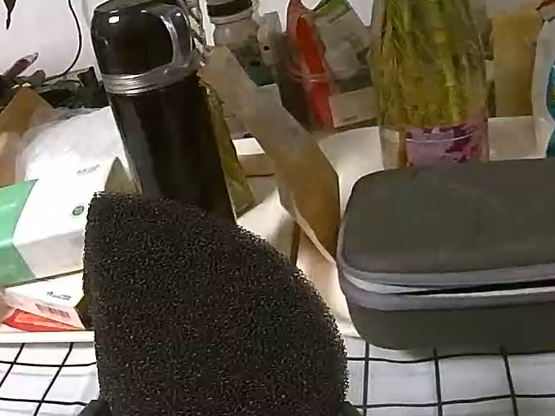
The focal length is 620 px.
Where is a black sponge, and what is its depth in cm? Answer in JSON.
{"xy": [222, 365], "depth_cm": 11.8}
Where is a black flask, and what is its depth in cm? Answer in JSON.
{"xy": [141, 35], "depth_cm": 33.7}
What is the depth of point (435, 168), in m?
0.43
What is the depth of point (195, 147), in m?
0.39
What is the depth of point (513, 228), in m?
0.34
